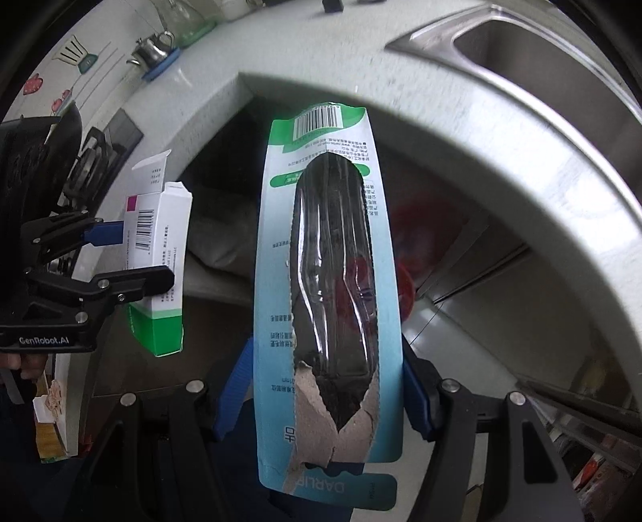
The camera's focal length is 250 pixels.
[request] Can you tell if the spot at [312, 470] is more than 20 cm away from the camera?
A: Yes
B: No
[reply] B
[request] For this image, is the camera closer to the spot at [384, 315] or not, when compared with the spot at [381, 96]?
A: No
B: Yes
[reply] B
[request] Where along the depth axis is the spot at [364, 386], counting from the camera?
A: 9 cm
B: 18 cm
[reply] A
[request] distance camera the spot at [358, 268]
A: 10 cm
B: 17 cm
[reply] A
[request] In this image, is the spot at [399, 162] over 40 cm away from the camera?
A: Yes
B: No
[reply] B
